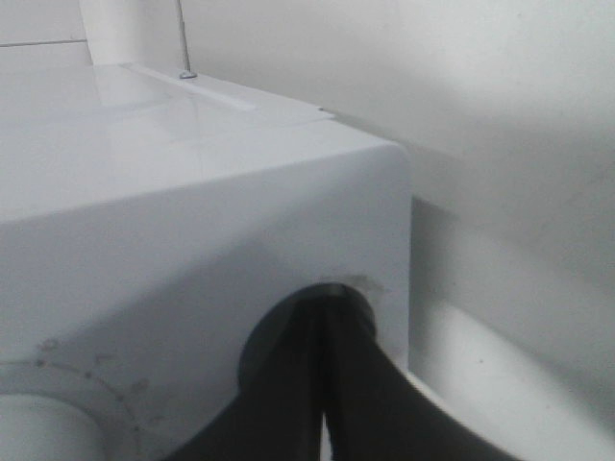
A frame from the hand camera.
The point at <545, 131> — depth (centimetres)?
9.7
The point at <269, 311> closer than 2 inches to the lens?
nope
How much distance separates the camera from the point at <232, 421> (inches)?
2.7
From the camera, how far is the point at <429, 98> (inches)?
5.0
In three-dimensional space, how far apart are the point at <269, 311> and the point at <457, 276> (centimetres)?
5.5
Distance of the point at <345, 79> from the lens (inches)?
6.4
